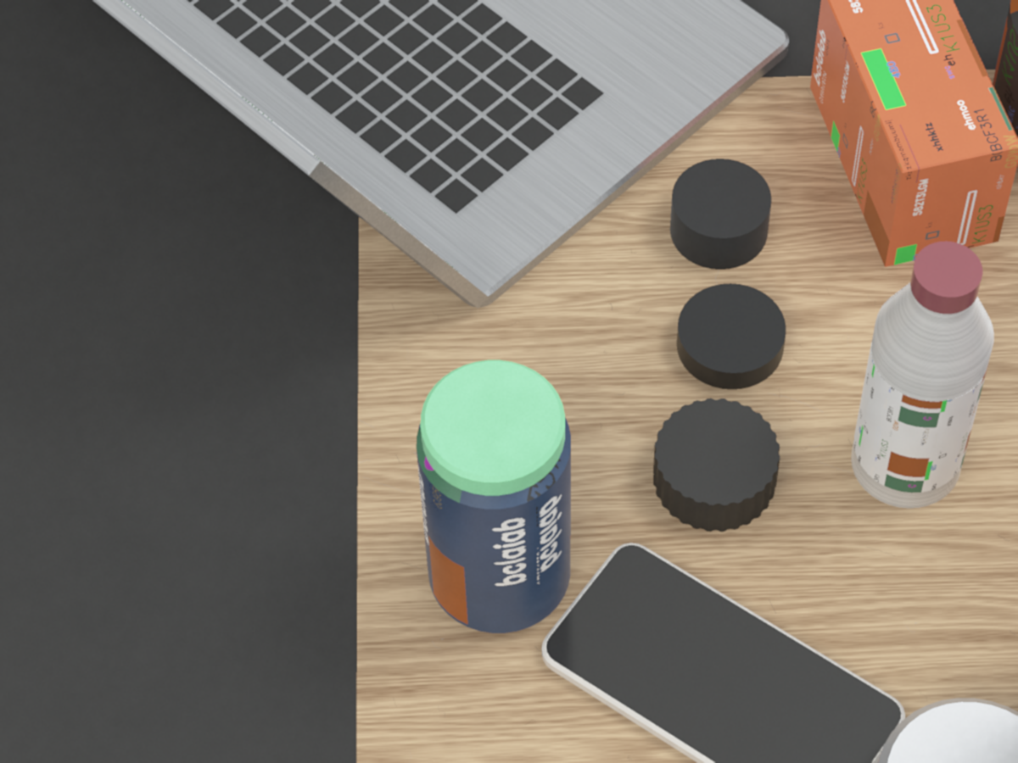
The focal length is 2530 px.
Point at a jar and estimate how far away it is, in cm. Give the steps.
Pixel: (495, 495)
Edge pixels: (421, 496), (570, 496)
Span in the image = 570 - 421 = 149 px
True span ≈ 6.6 cm
Depth = focal length · true span / span in the image = 2530 · 6.6 / 149 = 112.1 cm
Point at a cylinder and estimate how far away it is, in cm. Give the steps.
Pixel: (720, 214)
Edge pixels: (716, 269), (724, 158)
Span in the image = √((724 - 716)² + (269 - 158)²) = 111 px
True span ≈ 5.8 cm
Depth = focal length · true span / span in the image = 2530 · 5.8 / 111 = 132.2 cm
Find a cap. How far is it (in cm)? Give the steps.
Pixel: (716, 465)
Edge pixels: (716, 399), (716, 530)
Span in the image = 530 - 399 = 131 px
True span ≈ 6.4 cm
Depth = focal length · true span / span in the image = 2530 · 6.4 / 131 = 123.6 cm
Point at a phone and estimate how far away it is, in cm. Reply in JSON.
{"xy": [712, 671], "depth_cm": 117.3}
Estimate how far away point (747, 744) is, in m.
1.152
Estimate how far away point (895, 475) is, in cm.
120.5
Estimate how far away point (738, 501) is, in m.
1.201
